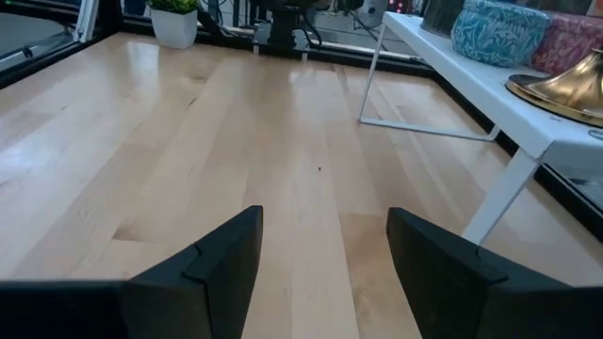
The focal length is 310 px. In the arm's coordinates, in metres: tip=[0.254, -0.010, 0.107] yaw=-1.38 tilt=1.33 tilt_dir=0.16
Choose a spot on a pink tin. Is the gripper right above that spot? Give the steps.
Pink tin: at (575, 33)
Going straight down, the gripper lands: below the image
Offset right in the image ≈ 0.179 m
Offset up in the image ≈ 0.157 m
Image right, in the arm's axes = (cos(yaw), sin(yaw)) = (cos(-1.38), sin(-1.38)) = (0.190, -0.982)
Image up, in the arm's axes = (-sin(yaw), cos(yaw)) = (0.982, 0.190)
Move = offset right · image right + offset up · image up = 0.179 · (0.190, -0.982) + 0.157 · (0.982, 0.190) = (0.188, -0.146) m
Goal = tip + move = (0.254, -0.010) + (0.188, -0.146) = (0.442, -0.156) m
Distance to move = √(0.188² + (-0.146)²) = 0.238 m
Lined up (within 0.02 m)? 0.238 ≥ 0.02, so no
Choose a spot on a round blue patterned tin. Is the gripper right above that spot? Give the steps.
Round blue patterned tin: at (499, 28)
Going straight down, the gripper lands: below the image
Offset right in the image ≈ 0.123 m
Offset up in the image ≈ 0.155 m
Image right, in the arm's axes = (cos(yaw), sin(yaw)) = (cos(-1.38), sin(-1.38)) = (0.190, -0.982)
Image up, in the arm's axes = (-sin(yaw), cos(yaw)) = (0.982, 0.190)
Move = offset right · image right + offset up · image up = 0.123 · (0.190, -0.982) + 0.155 · (0.982, 0.190) = (0.176, -0.091) m
Goal = tip + move = (0.254, -0.010) + (0.176, -0.091) = (0.430, -0.101) m
Distance to move = √(0.176² + (-0.091)²) = 0.198 m
Lined up (within 0.02 m)? 0.198 ≥ 0.02, so no
